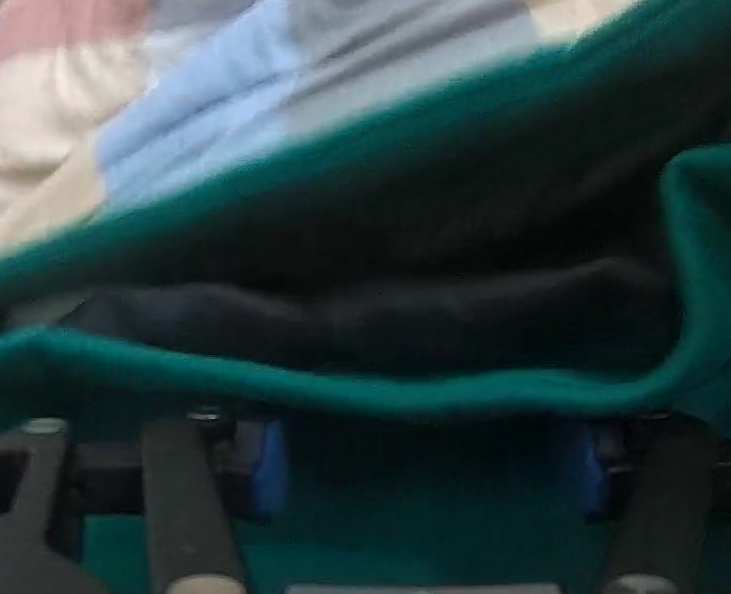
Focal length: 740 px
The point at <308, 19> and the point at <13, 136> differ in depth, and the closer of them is the point at <308, 19>.
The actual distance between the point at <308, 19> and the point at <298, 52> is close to one inch.
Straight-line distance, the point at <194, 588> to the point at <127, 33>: twenty-three inches.
